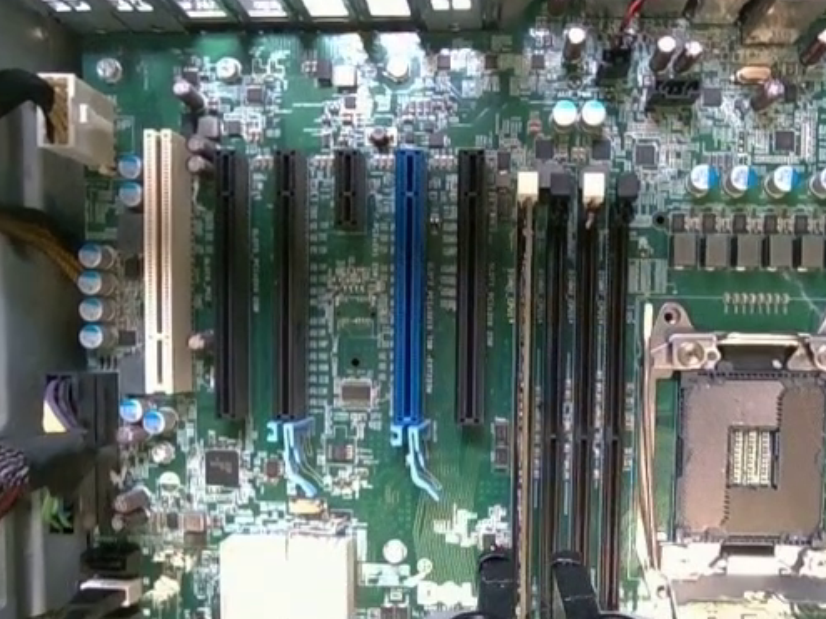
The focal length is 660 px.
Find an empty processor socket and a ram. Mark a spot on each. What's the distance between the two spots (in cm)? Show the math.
Empty processor socket: at (755, 452), depth ≈ 22.0 cm
Ram: at (526, 396), depth ≈ 22.1 cm
Gap in the image plane ≈ 7.9 cm
Depth gap = 22.1 - 22.0 = 0.1 cm
Distance = √(gap in the image plane² + depth gap²) = √(7.9² + 0.1²) = 7.9 cm
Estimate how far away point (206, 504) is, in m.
0.23
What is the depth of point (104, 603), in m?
0.22
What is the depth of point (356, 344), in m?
0.23
